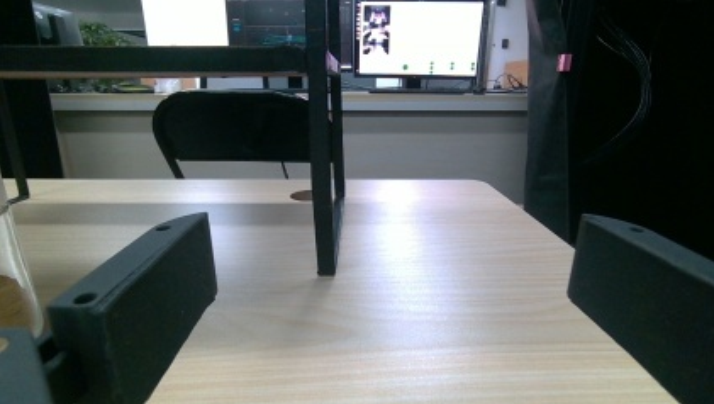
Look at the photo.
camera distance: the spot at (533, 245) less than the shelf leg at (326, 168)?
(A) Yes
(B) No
B
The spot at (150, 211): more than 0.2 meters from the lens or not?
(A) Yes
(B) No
A
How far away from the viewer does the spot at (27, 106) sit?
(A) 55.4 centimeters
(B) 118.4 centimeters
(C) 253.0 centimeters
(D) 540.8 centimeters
B
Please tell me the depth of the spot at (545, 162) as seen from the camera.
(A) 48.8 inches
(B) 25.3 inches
A
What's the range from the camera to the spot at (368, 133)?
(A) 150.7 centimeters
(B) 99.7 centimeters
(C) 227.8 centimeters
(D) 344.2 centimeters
A
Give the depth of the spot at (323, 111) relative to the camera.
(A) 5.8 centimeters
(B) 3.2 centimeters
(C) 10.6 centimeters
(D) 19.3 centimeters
D
